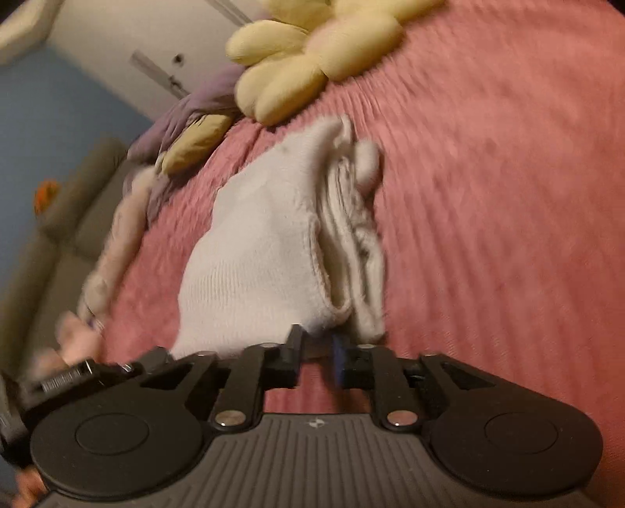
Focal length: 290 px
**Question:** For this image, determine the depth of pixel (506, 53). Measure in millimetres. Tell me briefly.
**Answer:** About 187 millimeters.

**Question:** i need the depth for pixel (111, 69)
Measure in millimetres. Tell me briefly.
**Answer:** Depth: 1619 millimeters.

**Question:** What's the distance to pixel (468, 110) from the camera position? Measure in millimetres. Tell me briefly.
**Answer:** Looks like 196 millimeters.

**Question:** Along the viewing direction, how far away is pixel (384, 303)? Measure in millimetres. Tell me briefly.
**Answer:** Around 172 millimeters.

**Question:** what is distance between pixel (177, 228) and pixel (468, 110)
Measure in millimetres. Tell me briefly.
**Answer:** approx 619 millimeters

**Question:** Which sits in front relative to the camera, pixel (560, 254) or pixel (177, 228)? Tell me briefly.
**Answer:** It looks like pixel (560, 254) is nearer.

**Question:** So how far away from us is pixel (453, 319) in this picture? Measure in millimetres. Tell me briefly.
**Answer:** I'd say 139 millimeters.

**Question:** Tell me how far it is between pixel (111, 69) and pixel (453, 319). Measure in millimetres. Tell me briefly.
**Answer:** That's roughly 2926 millimeters.

